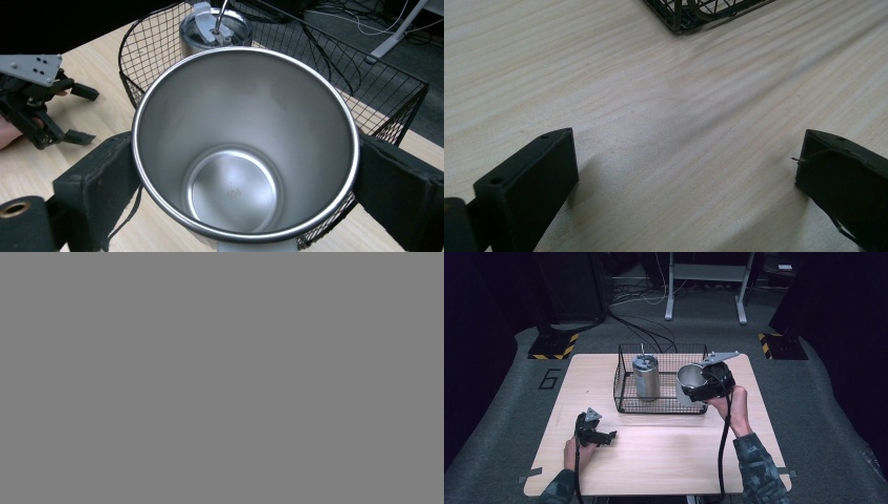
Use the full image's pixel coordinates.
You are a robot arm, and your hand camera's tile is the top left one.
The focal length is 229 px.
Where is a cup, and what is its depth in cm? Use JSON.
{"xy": [235, 158], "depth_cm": 13.6}
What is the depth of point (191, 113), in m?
0.12
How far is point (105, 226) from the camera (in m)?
0.07
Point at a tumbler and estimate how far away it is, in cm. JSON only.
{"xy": [214, 29], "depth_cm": 27.1}
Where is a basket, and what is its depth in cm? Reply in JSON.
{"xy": [365, 89], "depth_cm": 139.5}
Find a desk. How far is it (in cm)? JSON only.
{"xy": [94, 63], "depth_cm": 47.7}
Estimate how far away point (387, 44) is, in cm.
160.1
